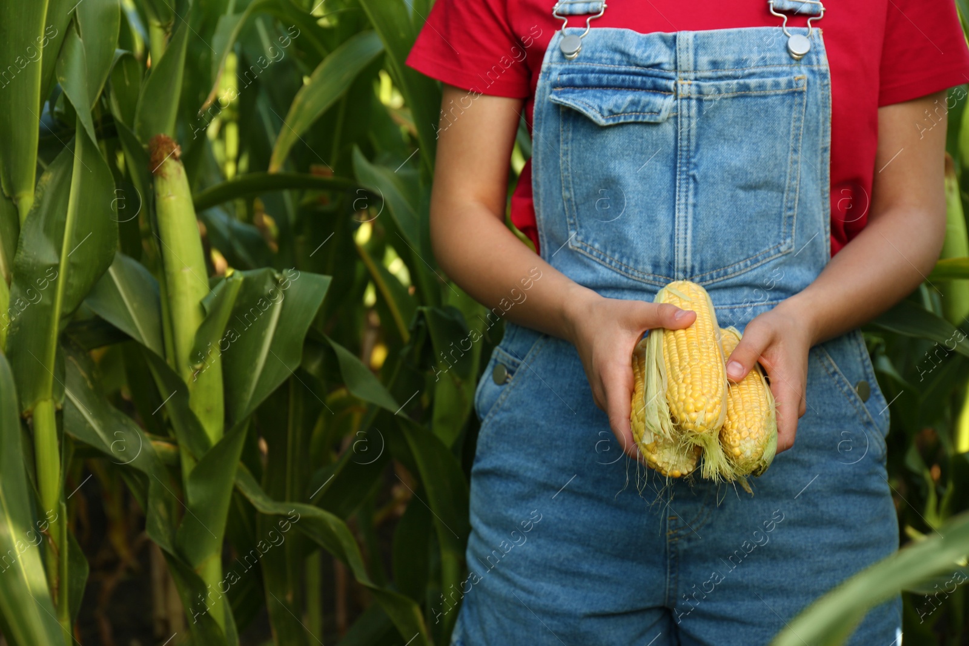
Determine the physical width of the overall bib pocket at (681, 166). (Unit: cm)
19.9 centimetres

Seen from the camera, which is farther off, the overall bib pocket at (681, 166) or the green corn husk at (184, 280)?
The green corn husk

I need the length of the green corn husk at (184, 280). (Unit: cm)
30.7 centimetres

